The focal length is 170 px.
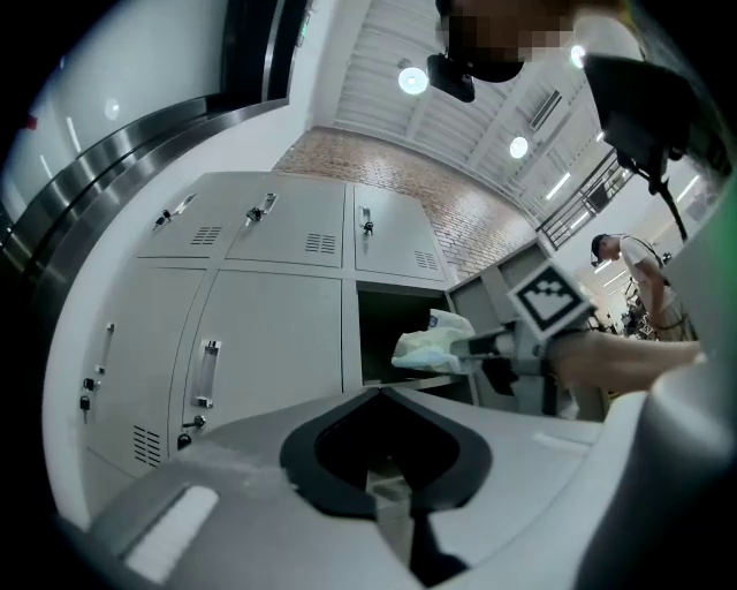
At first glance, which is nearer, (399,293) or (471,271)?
(399,293)

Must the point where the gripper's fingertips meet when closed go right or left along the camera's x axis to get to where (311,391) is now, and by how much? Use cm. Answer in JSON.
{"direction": "left", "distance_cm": 9.9}

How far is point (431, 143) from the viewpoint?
285.6 centimetres

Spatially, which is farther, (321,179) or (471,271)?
(471,271)

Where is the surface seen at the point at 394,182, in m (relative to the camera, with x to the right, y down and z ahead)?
(0.245, -1.199, 1.621)

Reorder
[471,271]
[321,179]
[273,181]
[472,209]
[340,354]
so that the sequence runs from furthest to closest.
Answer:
[472,209] → [471,271] → [321,179] → [273,181] → [340,354]

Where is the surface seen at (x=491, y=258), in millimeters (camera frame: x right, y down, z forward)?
(1118, -357, 1413)

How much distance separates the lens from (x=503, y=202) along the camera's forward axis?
116.63 inches

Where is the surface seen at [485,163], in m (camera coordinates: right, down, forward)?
(2.696, -3.164, 3.053)

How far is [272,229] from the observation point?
1.218 ft

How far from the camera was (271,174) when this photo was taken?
0.493m

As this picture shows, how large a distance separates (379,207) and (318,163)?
4.981 ft

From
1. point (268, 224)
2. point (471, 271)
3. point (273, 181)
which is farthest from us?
point (471, 271)

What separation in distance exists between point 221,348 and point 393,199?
0.670 meters

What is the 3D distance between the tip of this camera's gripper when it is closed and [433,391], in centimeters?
37.1

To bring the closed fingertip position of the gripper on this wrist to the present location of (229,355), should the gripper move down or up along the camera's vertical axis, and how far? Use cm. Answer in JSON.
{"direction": "down", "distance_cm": 4.0}

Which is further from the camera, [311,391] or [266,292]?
[266,292]

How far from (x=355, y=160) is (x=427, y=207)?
1043 mm

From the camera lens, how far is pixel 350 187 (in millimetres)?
569

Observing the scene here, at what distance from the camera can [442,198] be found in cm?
177.4

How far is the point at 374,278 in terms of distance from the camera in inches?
15.20

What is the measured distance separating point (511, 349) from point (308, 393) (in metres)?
0.272

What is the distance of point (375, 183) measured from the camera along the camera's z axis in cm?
149.3

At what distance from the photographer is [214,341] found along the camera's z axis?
224 mm

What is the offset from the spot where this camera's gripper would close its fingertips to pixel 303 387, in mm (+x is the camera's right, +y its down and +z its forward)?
(-111, 86, 129)

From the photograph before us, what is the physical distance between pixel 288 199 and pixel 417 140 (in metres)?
3.990

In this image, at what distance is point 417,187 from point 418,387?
2034 millimetres
